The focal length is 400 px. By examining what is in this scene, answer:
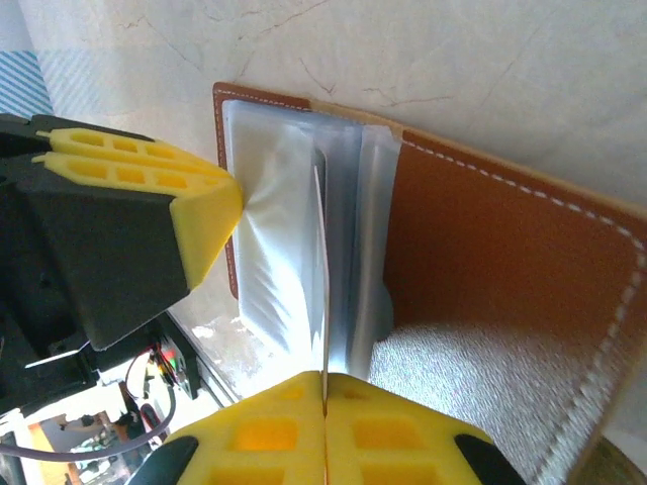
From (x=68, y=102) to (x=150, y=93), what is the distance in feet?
0.82

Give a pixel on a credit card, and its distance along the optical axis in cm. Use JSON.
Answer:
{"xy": [326, 293], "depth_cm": 11.4}

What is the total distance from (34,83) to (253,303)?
52.3cm

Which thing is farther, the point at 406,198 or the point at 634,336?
the point at 406,198

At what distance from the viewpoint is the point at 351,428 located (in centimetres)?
6.7

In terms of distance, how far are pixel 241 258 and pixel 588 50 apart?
0.429 feet

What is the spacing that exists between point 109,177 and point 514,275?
11.1 centimetres

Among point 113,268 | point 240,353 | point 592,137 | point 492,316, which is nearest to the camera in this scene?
point 592,137

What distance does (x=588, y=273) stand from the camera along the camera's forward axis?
76 millimetres

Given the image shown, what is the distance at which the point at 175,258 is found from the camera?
0.411 feet

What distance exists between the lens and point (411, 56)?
0.304ft

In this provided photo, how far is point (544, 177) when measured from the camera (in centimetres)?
7.8

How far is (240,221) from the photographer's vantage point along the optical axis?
156 millimetres

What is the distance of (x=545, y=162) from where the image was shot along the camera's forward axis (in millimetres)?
78

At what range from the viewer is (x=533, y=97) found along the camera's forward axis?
76 millimetres

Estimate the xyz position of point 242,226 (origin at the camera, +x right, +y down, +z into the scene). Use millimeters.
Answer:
(-30, -7, 156)

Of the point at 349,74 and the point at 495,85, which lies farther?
the point at 349,74

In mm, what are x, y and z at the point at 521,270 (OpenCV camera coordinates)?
(44, 6, 85)
